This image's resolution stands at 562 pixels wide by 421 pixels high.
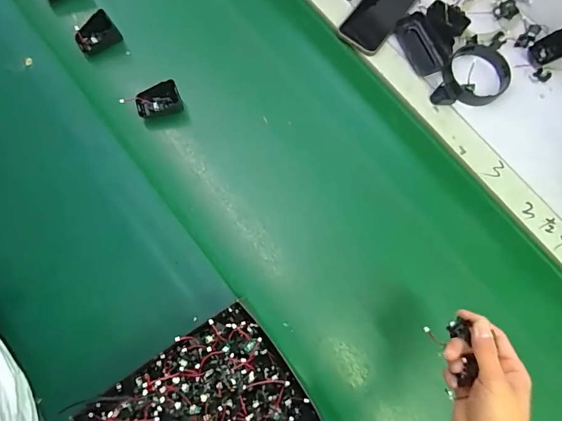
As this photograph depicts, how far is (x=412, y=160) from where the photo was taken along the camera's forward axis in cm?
60.8

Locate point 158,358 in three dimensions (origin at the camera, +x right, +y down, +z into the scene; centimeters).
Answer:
(-15.6, 18.8, 49.0)

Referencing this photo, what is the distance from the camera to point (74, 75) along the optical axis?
63.3cm

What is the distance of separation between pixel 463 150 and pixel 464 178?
4.7 centimetres

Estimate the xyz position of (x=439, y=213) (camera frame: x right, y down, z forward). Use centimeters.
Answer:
(24.9, 0.5, 61.2)

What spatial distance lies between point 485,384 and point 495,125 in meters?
0.427

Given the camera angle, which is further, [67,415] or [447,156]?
[447,156]

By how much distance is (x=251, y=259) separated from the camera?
557 millimetres

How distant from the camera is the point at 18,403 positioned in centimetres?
44.5

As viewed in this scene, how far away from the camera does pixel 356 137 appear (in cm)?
60.2

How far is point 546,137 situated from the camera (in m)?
0.632

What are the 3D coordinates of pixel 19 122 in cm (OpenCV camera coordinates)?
(-42.4, -14.3, 61.8)

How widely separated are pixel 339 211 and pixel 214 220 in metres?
0.200

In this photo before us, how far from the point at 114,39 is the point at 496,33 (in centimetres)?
64.6

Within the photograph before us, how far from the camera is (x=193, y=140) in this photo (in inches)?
23.96

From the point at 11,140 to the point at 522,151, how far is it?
82.3cm

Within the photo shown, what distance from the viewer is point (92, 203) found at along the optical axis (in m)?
0.574

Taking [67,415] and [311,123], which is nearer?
[67,415]

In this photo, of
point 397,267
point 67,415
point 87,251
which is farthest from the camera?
point 397,267

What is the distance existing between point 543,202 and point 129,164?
64.3 centimetres

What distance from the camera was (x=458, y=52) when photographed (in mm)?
640

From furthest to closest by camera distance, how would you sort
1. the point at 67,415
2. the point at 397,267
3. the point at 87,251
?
the point at 397,267, the point at 87,251, the point at 67,415
